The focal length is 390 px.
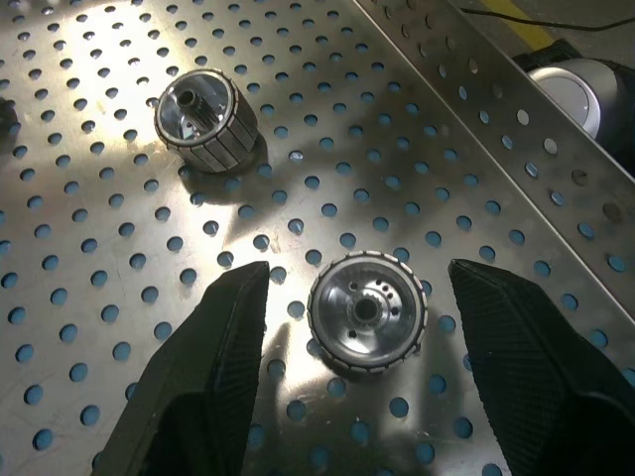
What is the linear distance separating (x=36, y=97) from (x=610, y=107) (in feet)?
1.12

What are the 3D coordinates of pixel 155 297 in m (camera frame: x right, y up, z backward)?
(-0.059, -0.020, -0.140)

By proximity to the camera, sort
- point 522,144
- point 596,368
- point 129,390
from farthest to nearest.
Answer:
point 522,144 → point 129,390 → point 596,368

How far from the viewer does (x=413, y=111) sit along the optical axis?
0.17m

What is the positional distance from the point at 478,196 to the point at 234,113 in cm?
10.0

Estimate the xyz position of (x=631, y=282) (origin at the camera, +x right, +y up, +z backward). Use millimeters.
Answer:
(108, -14, -133)

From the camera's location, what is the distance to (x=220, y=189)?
0.16 m

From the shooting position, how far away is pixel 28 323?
136mm

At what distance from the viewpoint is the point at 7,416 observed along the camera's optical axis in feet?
0.41

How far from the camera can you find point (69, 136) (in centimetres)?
17.0

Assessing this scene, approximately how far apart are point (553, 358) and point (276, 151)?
130 millimetres

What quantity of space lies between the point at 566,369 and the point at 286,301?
0.09m

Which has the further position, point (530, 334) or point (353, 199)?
point (353, 199)

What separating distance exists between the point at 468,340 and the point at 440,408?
0.04m

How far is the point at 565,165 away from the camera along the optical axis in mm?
138

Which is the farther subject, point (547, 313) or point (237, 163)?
point (237, 163)

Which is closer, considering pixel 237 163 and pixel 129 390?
pixel 129 390

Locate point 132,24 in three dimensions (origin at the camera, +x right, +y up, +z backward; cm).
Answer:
(-9.7, 11.3, -19.8)

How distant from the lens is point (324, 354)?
13.2 centimetres

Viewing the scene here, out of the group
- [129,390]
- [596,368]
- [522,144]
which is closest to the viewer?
[596,368]

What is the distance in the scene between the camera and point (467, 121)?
16.8cm

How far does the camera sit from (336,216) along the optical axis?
0.498 ft

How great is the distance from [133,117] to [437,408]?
17.2 cm
